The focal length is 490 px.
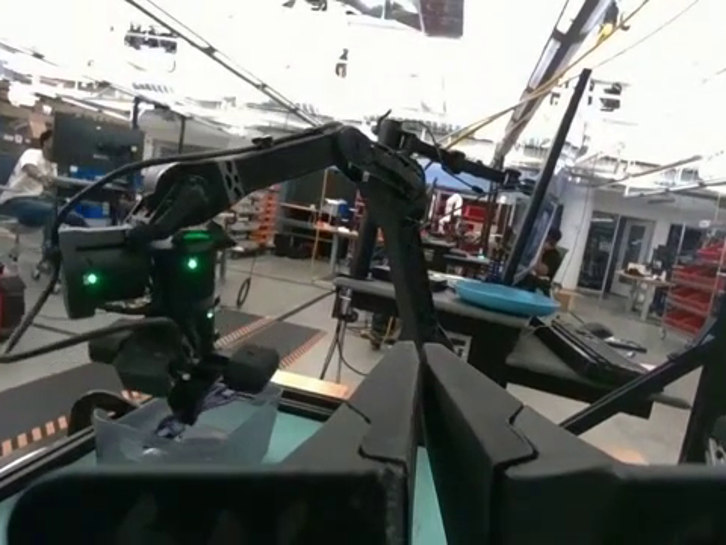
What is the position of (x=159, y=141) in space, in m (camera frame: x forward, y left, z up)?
(5.620, 2.312, 1.486)

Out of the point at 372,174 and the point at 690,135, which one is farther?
the point at 690,135

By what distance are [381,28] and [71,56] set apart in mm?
3378

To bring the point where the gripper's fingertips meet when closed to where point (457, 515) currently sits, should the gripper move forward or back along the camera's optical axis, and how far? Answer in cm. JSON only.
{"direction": "back", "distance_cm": 3.3}

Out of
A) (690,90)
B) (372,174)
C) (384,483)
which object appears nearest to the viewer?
(384,483)

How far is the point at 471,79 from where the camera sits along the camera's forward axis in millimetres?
4854

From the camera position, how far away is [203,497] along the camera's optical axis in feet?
0.114

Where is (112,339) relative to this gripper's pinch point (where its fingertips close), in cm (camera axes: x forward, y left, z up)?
(38.0, 26.2, -4.7)

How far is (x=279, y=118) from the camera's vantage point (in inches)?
215.01

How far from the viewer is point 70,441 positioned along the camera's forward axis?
59.3 cm

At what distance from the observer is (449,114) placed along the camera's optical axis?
4.971m

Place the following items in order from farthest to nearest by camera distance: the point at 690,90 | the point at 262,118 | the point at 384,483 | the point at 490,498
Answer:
the point at 262,118, the point at 690,90, the point at 490,498, the point at 384,483

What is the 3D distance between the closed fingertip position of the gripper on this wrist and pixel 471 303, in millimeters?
1141

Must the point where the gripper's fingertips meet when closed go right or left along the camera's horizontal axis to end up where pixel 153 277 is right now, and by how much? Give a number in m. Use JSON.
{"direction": "left", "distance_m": 0.210}

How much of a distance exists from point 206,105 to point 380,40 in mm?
2060

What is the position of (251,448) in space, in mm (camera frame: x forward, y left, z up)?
(609, 138, -220)

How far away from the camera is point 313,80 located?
5.156 meters

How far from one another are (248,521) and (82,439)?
0.690 metres

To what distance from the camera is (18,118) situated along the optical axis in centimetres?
537.4

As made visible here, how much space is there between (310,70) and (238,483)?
5.561 metres

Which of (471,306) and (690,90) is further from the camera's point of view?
(690,90)

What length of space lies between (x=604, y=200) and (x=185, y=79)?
15.410ft

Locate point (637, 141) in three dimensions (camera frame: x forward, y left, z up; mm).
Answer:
(4780, -2733, 1302)

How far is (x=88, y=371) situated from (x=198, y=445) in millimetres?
3084

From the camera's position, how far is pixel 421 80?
16.283ft

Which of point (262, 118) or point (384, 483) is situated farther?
point (262, 118)

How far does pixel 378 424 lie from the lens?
6.7 cm
